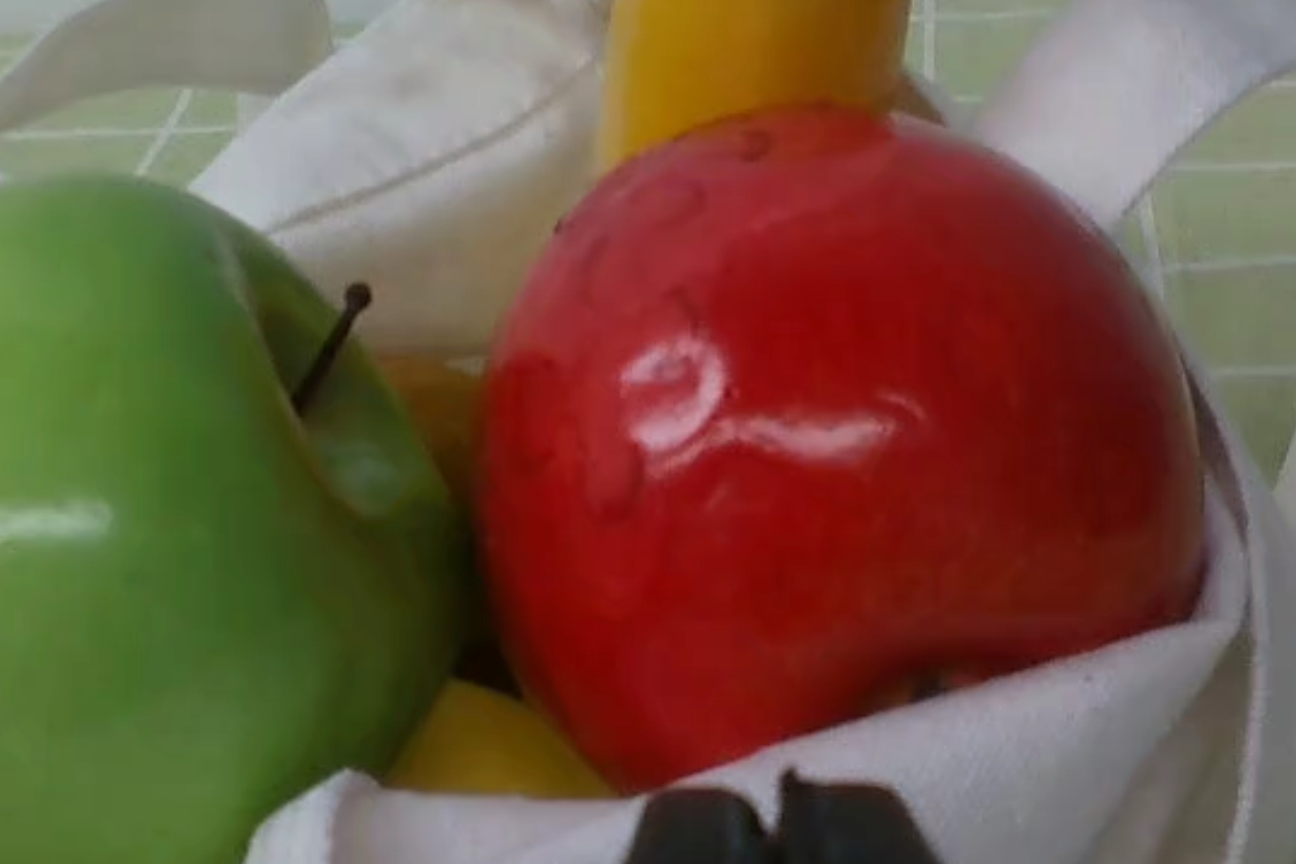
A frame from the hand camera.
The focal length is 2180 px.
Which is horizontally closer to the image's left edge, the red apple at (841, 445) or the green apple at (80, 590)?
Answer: The green apple.
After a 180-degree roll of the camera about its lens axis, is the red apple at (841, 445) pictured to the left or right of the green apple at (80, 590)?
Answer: Left.
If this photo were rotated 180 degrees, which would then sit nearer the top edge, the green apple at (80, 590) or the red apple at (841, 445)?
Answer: The green apple.
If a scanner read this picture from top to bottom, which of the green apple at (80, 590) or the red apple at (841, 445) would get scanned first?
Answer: The red apple.
